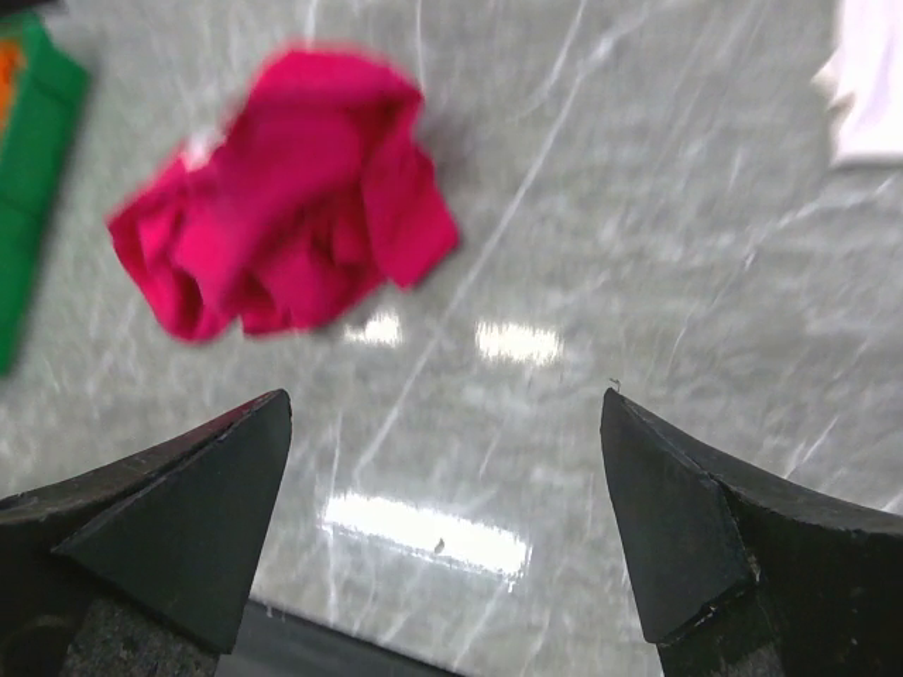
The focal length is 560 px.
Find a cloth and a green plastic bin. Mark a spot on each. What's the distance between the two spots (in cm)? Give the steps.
Cloth: pixel (277, 217), depth ≈ 36.6 cm
Green plastic bin: pixel (51, 83), depth ≈ 56.0 cm
Offset in the image plane ≈ 34.8 cm
Depth offset = 56.0 - 36.6 = 19.4 cm
Distance = √(offset in the image plane² + depth offset²) = √(34.8² + 19.4²) = 39.8 cm
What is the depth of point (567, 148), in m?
0.39
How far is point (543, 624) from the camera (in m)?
0.34
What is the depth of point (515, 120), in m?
0.41
